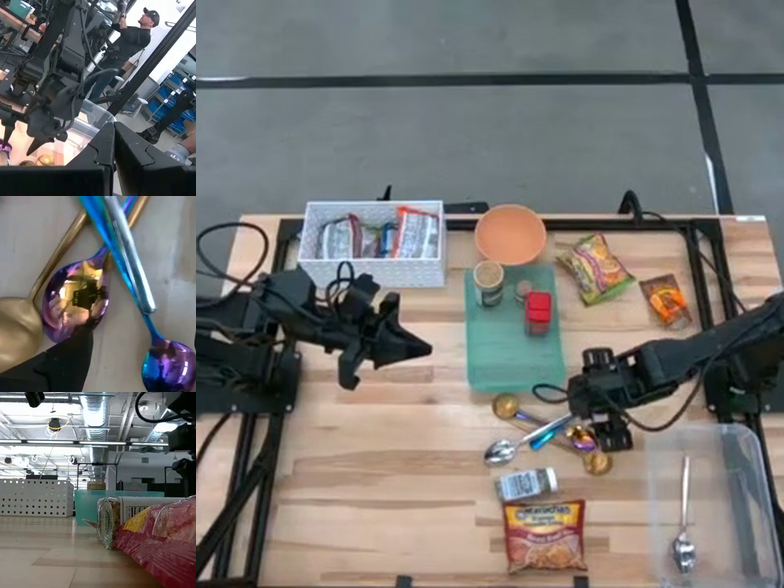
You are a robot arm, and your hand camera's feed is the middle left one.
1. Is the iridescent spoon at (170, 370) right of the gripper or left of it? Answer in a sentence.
To grasp the iridescent spoon at (170, 370), the jaws have to slide right.
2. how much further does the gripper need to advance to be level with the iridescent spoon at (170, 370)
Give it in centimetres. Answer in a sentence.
In the gripper's forward direction, the gap from the tips to the iridescent spoon at (170, 370) measures 1.1 centimeters.
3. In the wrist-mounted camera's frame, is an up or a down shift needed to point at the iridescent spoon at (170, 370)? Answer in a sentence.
In the camera picture, the vertical way to aim at the iridescent spoon at (170, 370) is down.
